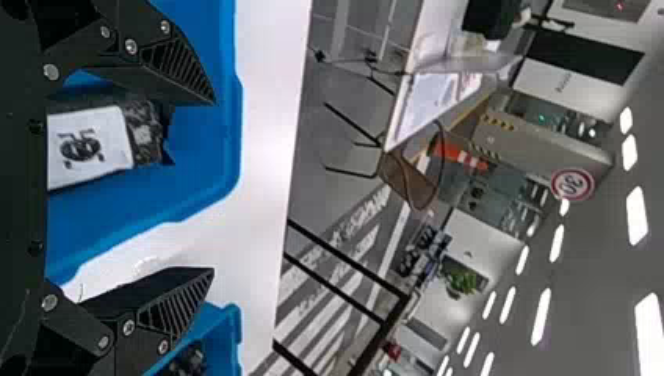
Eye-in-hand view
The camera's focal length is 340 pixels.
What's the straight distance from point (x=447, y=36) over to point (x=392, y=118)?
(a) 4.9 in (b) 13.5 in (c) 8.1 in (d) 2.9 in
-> b
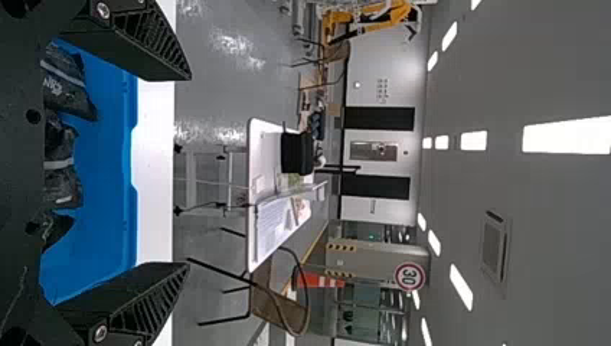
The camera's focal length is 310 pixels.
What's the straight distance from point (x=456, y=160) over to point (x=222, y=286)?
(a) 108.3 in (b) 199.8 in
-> b
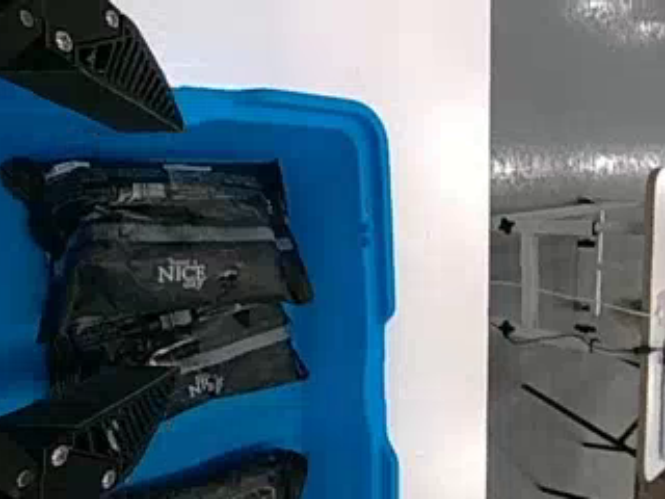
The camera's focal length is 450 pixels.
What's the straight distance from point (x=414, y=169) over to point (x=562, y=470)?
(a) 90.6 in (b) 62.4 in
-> a
